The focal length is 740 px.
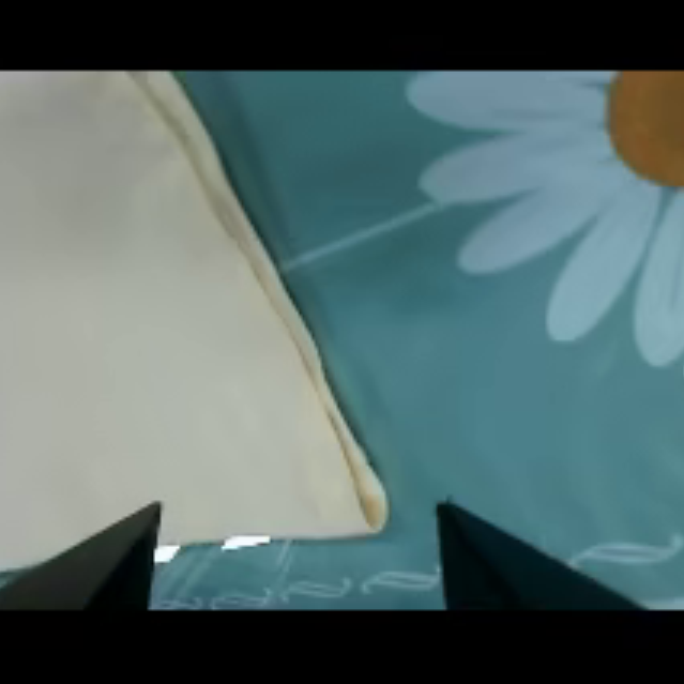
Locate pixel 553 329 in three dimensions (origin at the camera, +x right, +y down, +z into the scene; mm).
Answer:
(56, -3, 200)

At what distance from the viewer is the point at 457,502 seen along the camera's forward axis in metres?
0.238

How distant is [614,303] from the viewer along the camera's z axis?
0.191m

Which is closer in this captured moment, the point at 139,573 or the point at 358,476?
the point at 139,573

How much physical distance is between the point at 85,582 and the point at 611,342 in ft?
0.462

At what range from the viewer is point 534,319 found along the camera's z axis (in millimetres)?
200

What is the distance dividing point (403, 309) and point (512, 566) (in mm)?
83

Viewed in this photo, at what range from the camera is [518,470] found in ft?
0.737

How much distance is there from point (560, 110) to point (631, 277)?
0.044 metres

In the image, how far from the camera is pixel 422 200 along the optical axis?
0.195 m

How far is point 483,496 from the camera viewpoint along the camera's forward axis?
9.21 inches

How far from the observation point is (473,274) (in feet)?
0.655

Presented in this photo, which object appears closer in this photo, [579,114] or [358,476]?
[579,114]

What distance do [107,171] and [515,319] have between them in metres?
0.129

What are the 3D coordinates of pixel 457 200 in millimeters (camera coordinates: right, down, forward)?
(29, -36, 192)

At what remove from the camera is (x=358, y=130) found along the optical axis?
19.2 cm

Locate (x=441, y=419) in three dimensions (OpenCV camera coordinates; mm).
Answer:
(30, 23, 225)

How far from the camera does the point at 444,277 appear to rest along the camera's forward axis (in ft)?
0.666

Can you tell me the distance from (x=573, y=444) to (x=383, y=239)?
3.16 inches

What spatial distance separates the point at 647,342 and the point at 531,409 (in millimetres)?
36

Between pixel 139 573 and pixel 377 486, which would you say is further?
pixel 377 486
